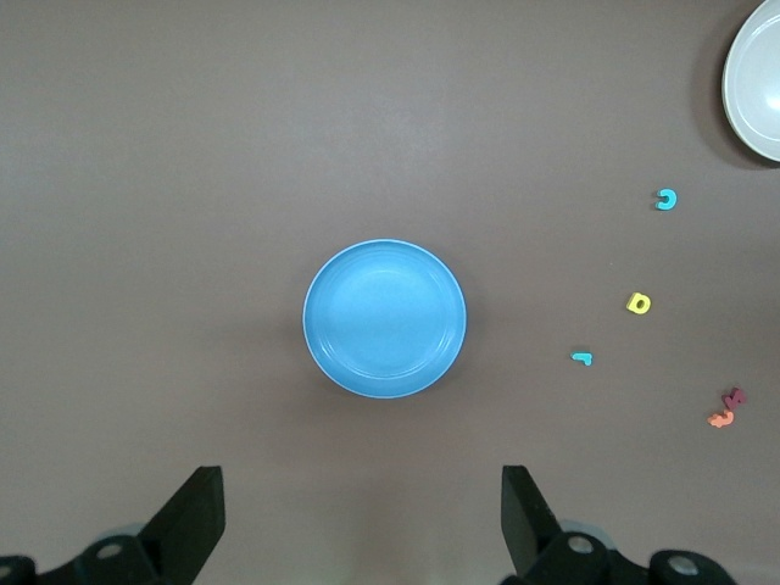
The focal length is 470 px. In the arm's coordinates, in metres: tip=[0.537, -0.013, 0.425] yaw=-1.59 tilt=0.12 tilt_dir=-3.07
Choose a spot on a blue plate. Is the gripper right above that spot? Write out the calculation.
Blue plate: at (385, 305)
Where the gripper would land: (381, 277)
Gap right in the picture ≈ 0.005 m
Gap up in the picture ≈ -0.036 m
Picture right, in the arm's axes = (cos(yaw), sin(yaw)) = (cos(-1.59), sin(-1.59)) = (-0.019, -1.000)
Picture up, in the arm's axes = (-sin(yaw), cos(yaw)) = (1.000, -0.019)
Move = gap right · picture right + gap up · picture up = 0.005 · (-0.019, -1.000) + (-0.036) · (1.000, -0.019) = (-0.036, -0.004) m
Target = tip + move = (0.537, -0.013) + (-0.036, -0.004) = (0.501, -0.017) m
Length of the move = √((-0.036)² + (-0.004)²) = 0.036 m
Lined up (within 0.02 m)? 0.036 ≥ 0.02, so no
